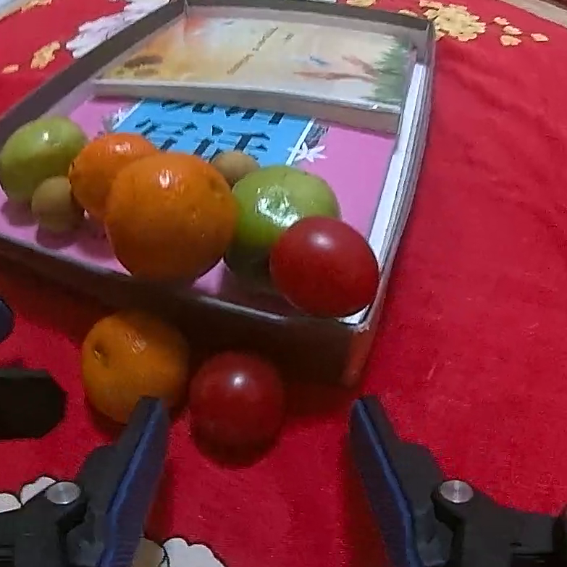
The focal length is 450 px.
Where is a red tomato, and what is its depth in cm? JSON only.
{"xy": [237, 400], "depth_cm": 12.7}
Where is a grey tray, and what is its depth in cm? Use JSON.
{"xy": [151, 284], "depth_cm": 13.4}
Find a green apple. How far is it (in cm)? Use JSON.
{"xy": [281, 211], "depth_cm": 14.3}
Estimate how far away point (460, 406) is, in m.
0.132
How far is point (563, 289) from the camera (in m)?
0.161
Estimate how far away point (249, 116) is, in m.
0.242
